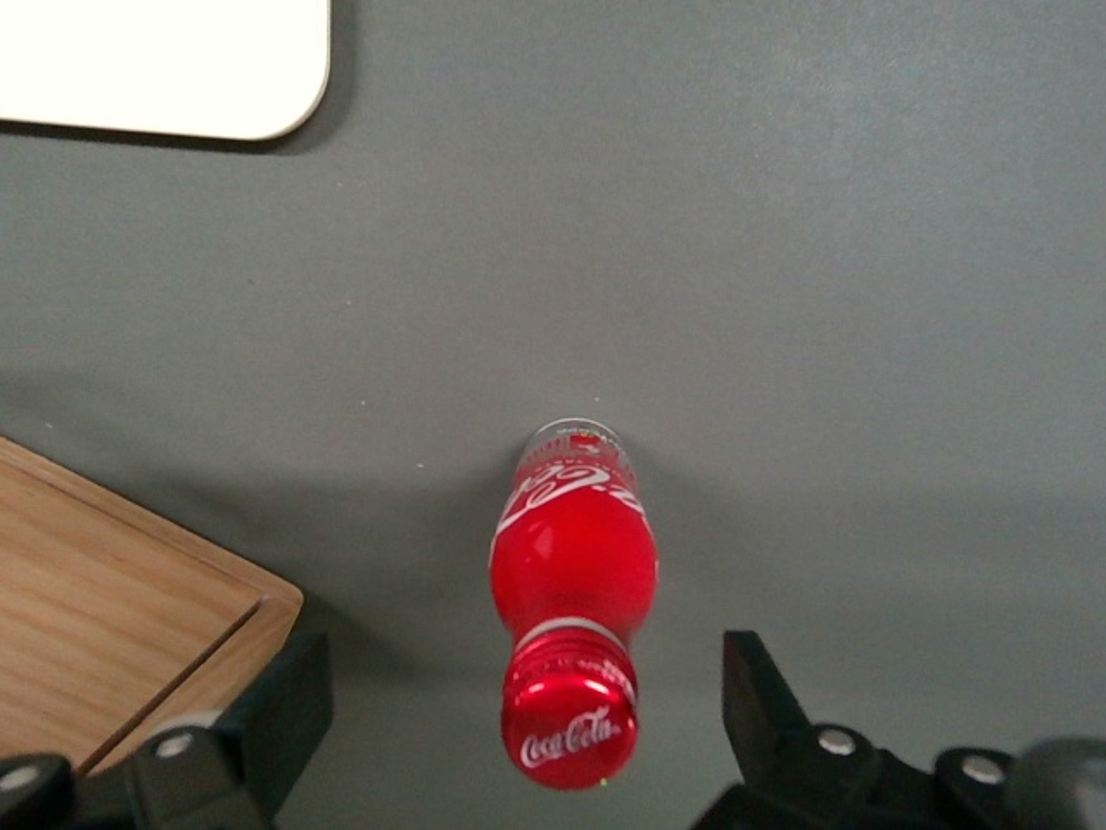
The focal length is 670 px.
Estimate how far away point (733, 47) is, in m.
0.276
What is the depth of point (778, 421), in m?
0.305
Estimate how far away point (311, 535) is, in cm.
31.5
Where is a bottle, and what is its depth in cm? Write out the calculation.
Pixel: (574, 552)
Edges: (496, 603), (650, 603)
Apparent size = 650 − 496 = 154 px
Physical size ≈ 4.2 cm
Distance = focal length × physical size / apparent size = 670 × 4.2 / 154 = 18.3 cm
